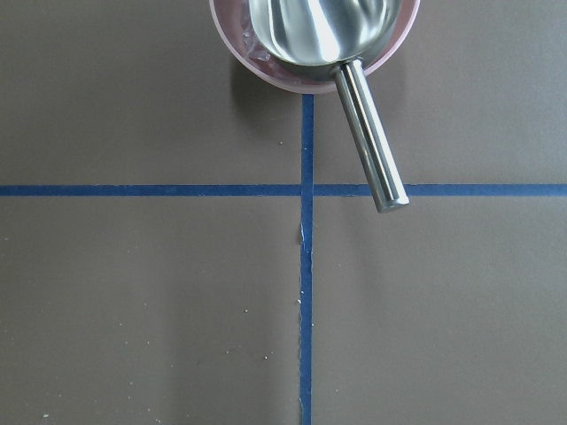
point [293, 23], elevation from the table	8.4 cm
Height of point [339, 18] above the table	8.3 cm
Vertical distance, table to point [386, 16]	8.8 cm
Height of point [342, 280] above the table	0.0 cm
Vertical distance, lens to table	35.2 cm
